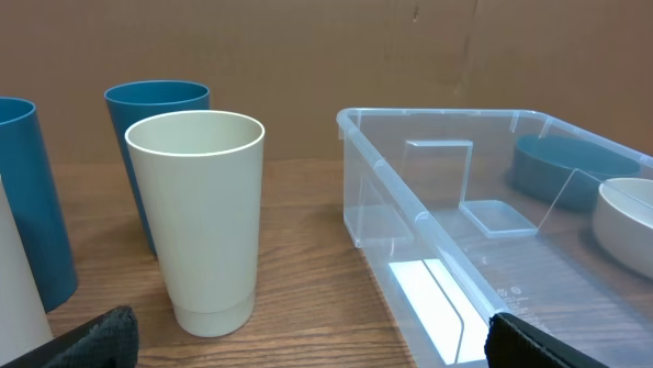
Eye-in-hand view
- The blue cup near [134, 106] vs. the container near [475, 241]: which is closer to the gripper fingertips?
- the blue cup
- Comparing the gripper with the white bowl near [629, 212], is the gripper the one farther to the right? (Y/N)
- N
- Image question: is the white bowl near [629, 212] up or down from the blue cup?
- down
